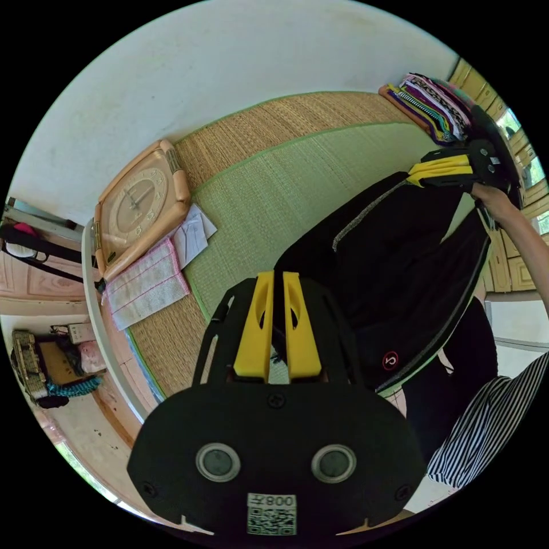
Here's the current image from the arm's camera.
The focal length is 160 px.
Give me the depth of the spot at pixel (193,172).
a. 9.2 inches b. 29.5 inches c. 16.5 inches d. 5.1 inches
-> c
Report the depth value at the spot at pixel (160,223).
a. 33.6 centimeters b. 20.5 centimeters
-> a
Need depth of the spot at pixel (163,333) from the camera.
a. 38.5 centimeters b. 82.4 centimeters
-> a
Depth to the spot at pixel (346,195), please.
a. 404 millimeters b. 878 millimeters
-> a
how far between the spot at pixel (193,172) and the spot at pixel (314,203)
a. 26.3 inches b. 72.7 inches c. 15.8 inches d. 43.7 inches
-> c
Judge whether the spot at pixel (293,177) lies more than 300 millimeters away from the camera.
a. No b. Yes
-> b
